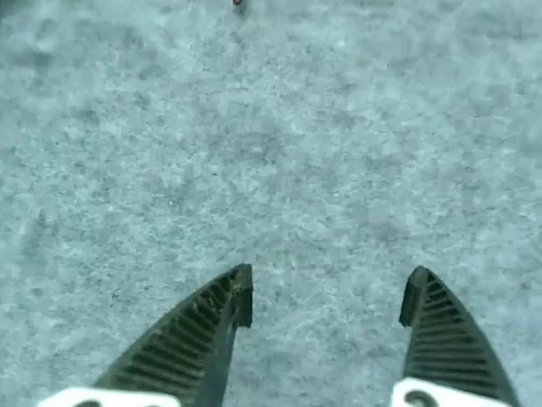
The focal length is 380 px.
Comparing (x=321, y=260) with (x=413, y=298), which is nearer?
(x=413, y=298)

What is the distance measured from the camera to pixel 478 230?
0.450 ft

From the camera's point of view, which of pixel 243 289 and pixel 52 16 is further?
pixel 52 16

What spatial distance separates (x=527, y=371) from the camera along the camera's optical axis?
13.2 cm

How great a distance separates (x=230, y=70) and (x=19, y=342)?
0.123 m

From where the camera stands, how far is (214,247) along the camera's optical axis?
0.448 feet

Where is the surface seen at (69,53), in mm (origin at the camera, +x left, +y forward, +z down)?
(79, 144, -56)

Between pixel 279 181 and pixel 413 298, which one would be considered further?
pixel 279 181

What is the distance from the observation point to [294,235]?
0.450 ft

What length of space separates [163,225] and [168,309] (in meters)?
0.030

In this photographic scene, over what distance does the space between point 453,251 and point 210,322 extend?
89 millimetres

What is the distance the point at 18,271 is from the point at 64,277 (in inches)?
0.67

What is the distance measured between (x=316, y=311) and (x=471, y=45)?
0.375 ft

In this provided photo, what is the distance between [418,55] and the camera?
0.472 feet

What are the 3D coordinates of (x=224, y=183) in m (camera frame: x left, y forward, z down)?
(0.020, 0.139, -0.008)

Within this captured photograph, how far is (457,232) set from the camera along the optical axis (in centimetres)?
13.7

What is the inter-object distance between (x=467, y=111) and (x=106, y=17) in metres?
0.140

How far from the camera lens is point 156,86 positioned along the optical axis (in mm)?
142

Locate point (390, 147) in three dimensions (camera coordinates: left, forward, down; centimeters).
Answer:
(-4.0, 14.0, -2.1)

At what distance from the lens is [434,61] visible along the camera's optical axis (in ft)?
0.471

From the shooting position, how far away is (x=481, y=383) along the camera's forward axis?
0.079m
